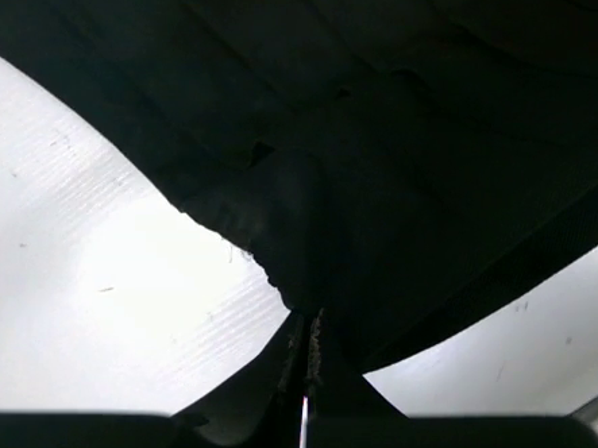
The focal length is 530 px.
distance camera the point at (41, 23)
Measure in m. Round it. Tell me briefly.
0.32 m, roughly.
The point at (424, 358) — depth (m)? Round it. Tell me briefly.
0.34 m, roughly.
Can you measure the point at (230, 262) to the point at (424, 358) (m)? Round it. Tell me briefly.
0.14 m or so.
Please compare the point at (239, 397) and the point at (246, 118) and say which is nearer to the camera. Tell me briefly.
It looks like the point at (239, 397) is nearer.
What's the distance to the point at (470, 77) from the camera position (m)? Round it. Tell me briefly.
I'd say 0.27 m.
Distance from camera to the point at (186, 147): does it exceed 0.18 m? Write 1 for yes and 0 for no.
1
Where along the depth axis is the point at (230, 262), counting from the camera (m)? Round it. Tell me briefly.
It's roughly 0.34 m from the lens.
